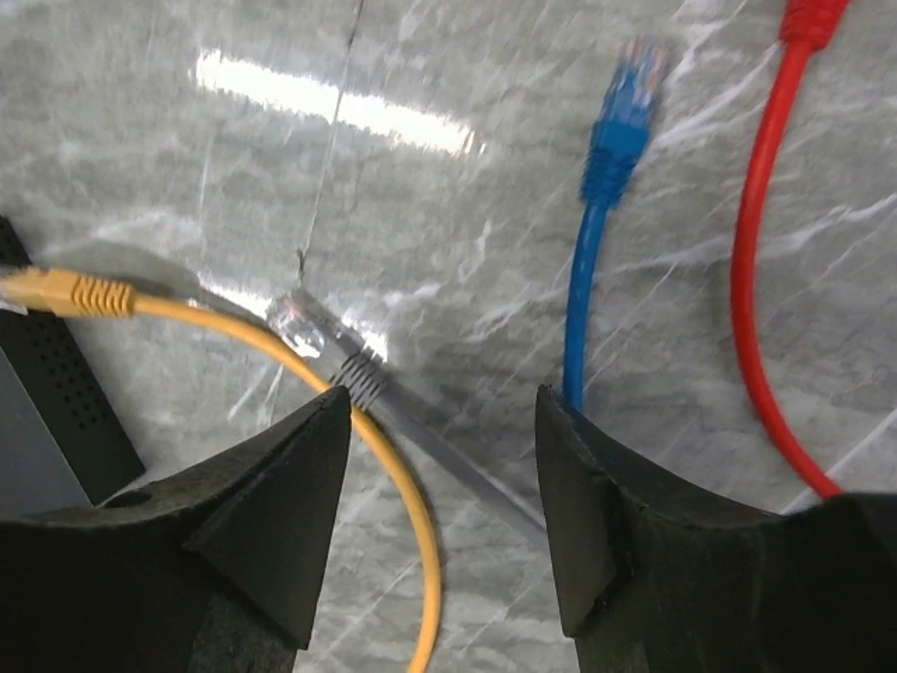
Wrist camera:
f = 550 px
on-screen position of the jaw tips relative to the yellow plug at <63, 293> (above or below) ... below
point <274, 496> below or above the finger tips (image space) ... below
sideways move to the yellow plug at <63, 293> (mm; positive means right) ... -108
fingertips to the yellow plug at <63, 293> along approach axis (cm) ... 3
